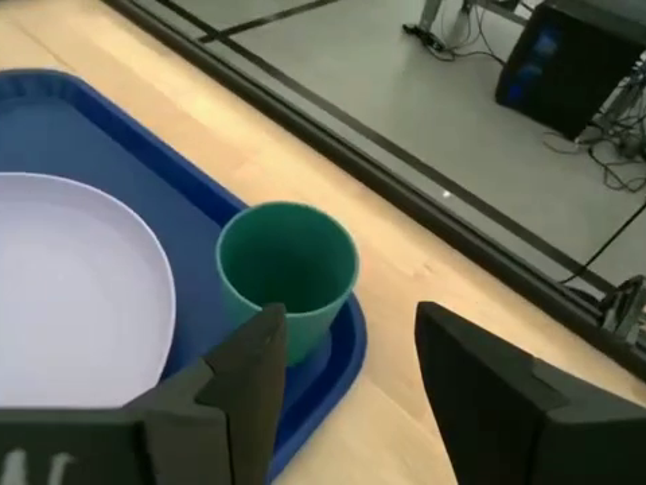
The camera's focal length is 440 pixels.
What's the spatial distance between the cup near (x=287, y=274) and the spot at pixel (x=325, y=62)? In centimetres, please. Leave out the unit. 217.9
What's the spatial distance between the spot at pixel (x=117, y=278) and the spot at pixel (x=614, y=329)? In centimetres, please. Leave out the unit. 37.7
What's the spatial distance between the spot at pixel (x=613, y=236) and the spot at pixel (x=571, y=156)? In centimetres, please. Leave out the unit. 55.1
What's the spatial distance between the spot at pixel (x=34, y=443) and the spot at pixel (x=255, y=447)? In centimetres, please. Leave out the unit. 4.4
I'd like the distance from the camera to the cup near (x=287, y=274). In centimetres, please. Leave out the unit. 29.4
